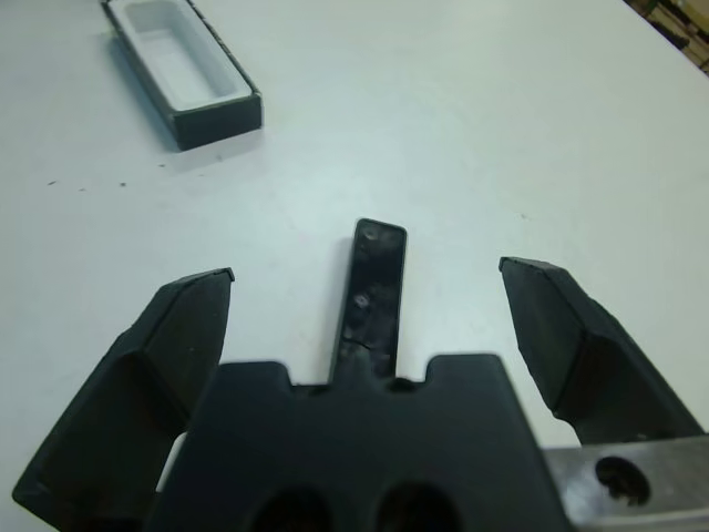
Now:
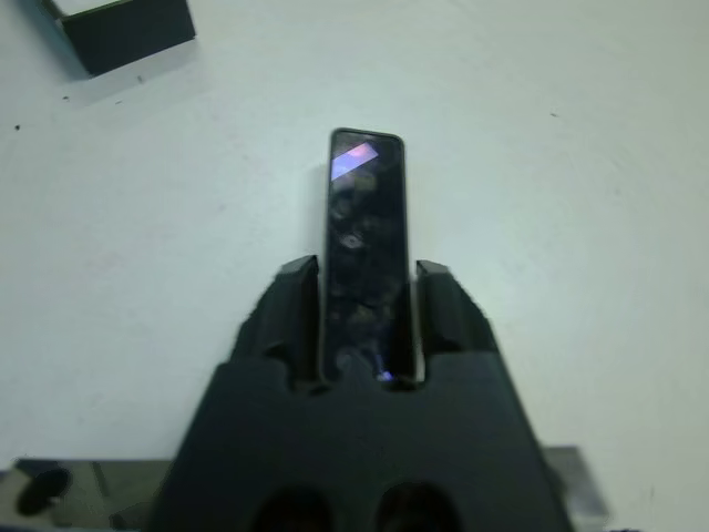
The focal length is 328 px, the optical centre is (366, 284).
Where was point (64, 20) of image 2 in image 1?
[175, 115]
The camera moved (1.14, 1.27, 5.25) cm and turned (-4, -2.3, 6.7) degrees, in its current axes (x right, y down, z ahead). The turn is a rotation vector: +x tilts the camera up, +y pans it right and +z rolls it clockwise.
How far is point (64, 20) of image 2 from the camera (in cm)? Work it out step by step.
In image 1: (175, 115)
Lens distortion: too large to triangulate
Estimated depth ≈ 12.0 cm
